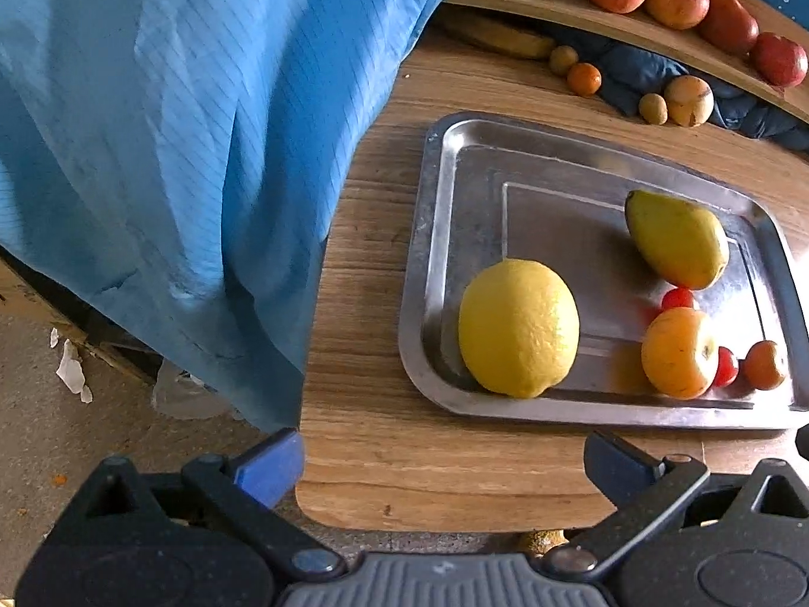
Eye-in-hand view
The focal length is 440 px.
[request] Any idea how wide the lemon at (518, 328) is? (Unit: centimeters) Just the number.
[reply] 5.2
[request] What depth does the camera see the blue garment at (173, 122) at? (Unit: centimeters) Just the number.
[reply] 13.8
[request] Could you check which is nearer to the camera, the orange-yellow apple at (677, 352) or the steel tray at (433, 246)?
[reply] orange-yellow apple
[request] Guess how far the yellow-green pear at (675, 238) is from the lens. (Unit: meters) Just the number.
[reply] 0.218
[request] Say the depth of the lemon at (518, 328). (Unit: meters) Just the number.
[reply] 0.167
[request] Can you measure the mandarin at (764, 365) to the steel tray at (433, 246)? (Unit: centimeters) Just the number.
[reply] 21.0
